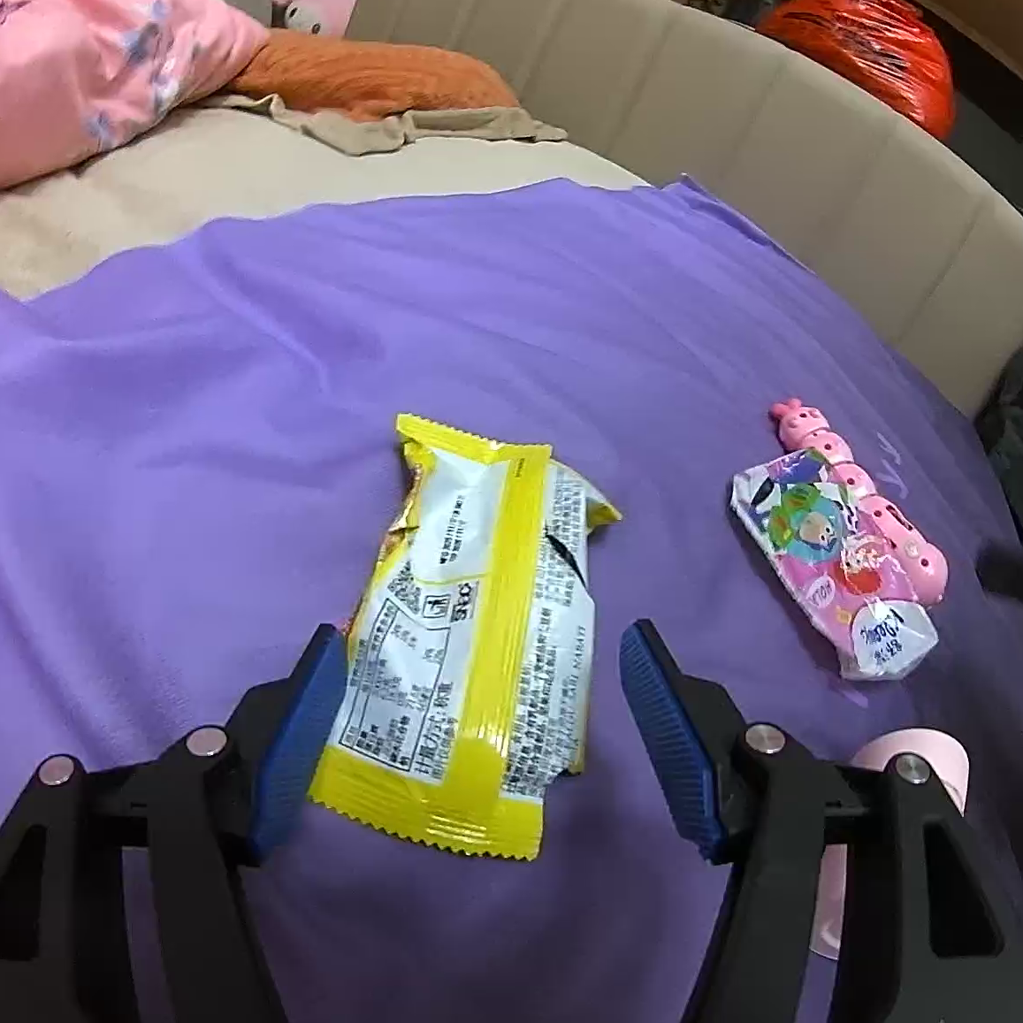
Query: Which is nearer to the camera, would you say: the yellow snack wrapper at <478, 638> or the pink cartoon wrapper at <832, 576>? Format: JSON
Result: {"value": "yellow snack wrapper"}
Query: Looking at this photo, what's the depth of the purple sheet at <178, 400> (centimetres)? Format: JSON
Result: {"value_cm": 15.3}
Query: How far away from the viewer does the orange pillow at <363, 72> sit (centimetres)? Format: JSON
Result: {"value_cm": 45.6}
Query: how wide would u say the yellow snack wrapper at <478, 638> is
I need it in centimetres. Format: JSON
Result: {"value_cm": 5.8}
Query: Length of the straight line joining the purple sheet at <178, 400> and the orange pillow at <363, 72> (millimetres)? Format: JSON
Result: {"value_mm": 544}
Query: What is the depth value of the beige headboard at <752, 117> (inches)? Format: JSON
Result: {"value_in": 22.4}
